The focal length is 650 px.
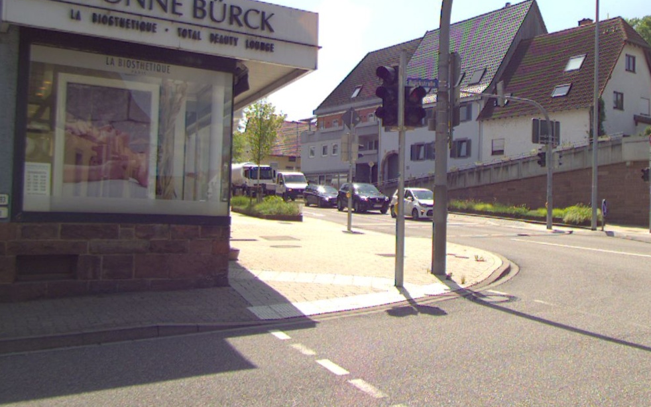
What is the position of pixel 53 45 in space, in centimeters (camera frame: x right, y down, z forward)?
(-338, -190, 834)

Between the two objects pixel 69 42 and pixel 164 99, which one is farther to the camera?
pixel 164 99

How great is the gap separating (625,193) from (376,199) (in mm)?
13571

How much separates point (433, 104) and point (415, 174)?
3931cm

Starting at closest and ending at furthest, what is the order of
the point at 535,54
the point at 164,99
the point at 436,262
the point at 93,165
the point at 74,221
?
the point at 74,221 → the point at 93,165 → the point at 164,99 → the point at 436,262 → the point at 535,54

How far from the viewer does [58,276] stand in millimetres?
8379

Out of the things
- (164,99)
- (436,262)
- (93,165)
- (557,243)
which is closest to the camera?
(93,165)

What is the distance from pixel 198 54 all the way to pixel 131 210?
2.25 m

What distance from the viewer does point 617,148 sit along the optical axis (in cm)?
3476

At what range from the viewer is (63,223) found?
27.4ft

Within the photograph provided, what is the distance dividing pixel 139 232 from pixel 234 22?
9.85 feet

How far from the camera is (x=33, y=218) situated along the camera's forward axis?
27.1ft

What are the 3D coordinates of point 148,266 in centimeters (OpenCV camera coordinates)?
(-235, 80, 893)

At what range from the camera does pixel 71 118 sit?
8942 mm

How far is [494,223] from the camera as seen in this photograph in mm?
25514

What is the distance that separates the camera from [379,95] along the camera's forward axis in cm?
986

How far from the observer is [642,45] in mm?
44905

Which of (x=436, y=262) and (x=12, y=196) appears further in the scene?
(x=436, y=262)

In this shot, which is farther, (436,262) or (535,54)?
(535,54)

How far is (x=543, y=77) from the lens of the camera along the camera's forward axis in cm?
4640

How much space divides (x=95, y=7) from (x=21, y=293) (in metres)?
3.41

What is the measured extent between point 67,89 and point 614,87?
42.3 meters

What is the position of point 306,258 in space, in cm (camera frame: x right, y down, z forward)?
(-31, 93, 1164)
